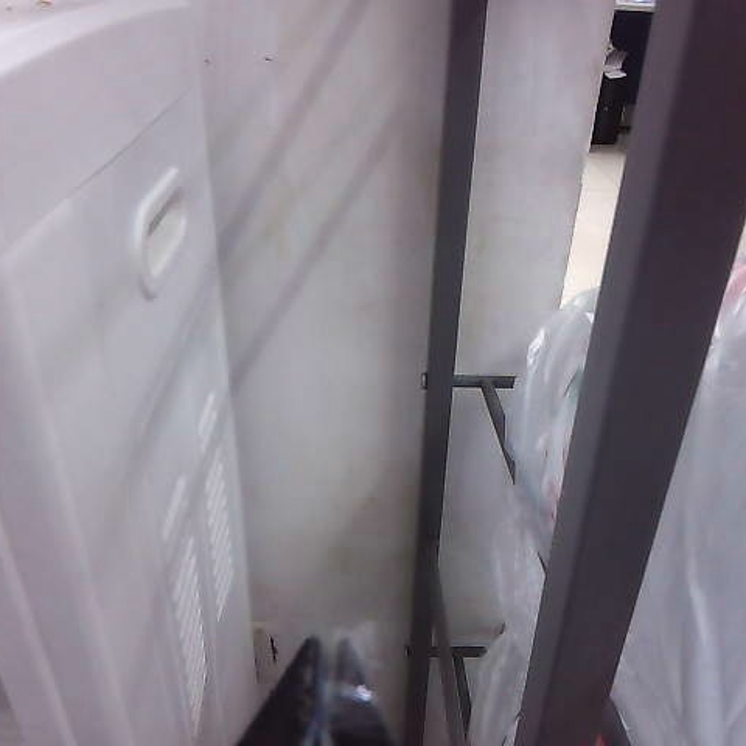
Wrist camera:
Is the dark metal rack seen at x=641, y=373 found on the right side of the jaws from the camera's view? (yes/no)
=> yes
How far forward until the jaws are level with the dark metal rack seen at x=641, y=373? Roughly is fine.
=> around 7 centimeters
